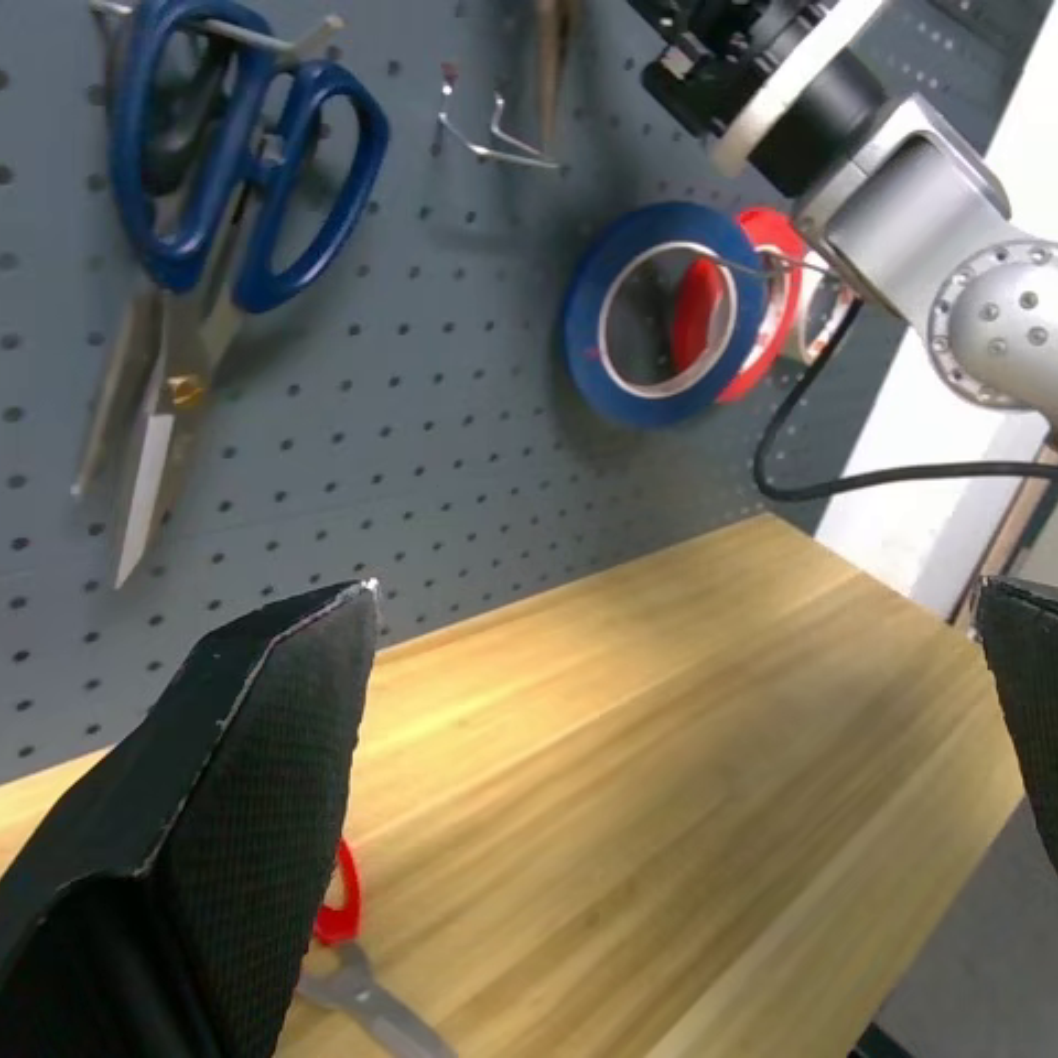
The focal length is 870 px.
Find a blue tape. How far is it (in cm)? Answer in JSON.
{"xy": [646, 230], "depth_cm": 42.3}
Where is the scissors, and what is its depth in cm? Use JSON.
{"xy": [347, 990], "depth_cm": 31.2}
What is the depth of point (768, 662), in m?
0.563
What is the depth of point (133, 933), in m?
0.058
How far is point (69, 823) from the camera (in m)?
0.061
